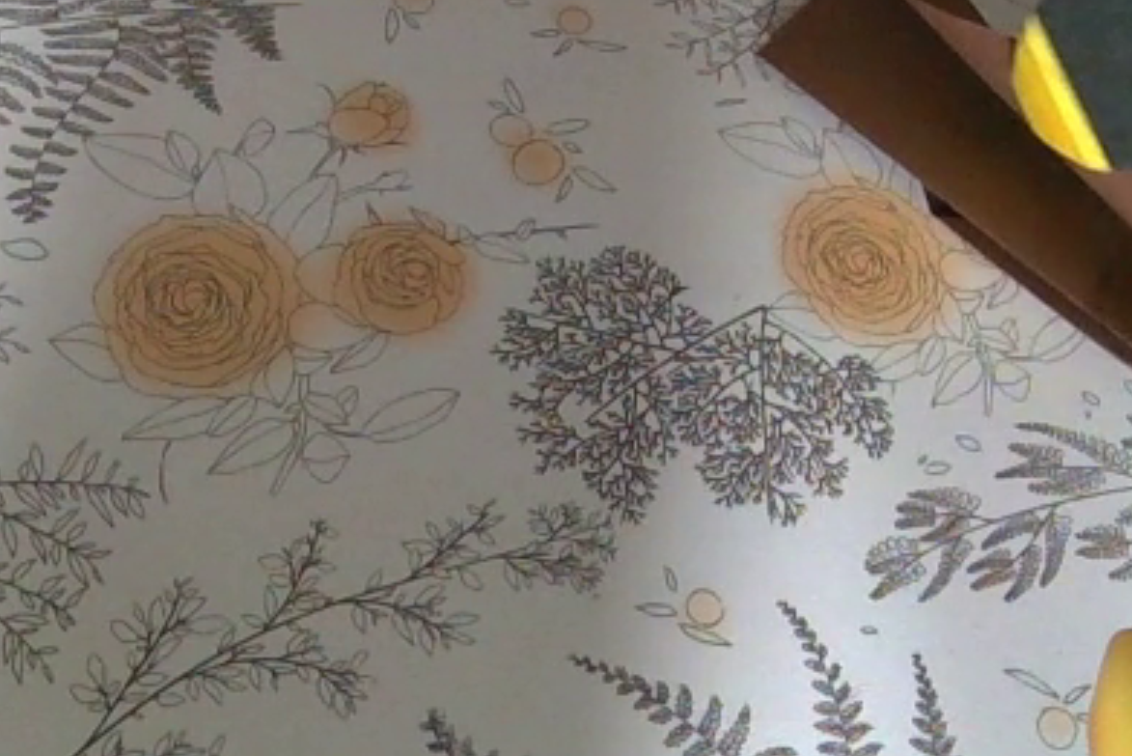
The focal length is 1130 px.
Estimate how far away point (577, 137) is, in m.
0.260
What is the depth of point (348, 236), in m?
0.239
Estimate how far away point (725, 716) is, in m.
0.209
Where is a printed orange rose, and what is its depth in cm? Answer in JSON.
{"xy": [195, 296], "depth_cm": 22.8}
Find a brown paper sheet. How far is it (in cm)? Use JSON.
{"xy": [896, 53], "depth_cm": 28.7}
